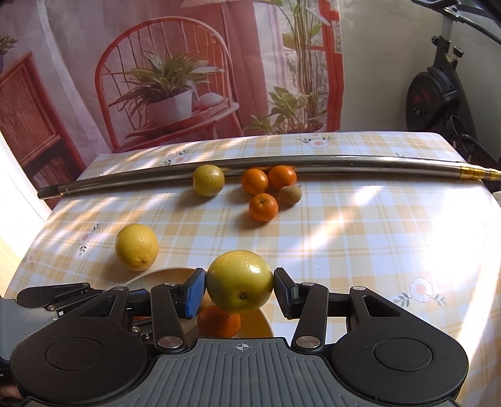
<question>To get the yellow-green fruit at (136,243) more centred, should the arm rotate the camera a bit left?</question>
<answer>Yes.</answer>
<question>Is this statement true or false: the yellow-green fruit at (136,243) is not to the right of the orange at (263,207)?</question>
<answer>True.</answer>
